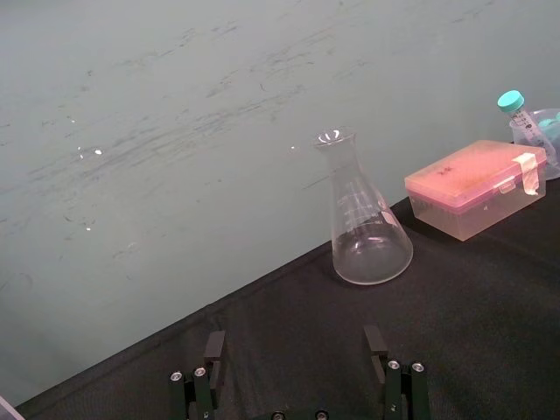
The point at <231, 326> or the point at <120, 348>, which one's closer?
Comparing how far the point at <120, 348> and the point at <231, 326> are from the camera, the nearer is the point at <231, 326>.

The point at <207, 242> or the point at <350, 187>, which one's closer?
Comparing how far the point at <350, 187> and the point at <207, 242> are from the camera, the nearer is the point at <350, 187>.

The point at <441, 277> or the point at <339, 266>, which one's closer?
Comparing how far the point at <339, 266> and the point at <441, 277> are from the camera, the nearer is the point at <441, 277>.

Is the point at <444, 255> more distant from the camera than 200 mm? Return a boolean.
True

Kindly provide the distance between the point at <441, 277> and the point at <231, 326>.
The estimated distance from the point at <231, 326> to the point at <441, 277> is 211 mm.

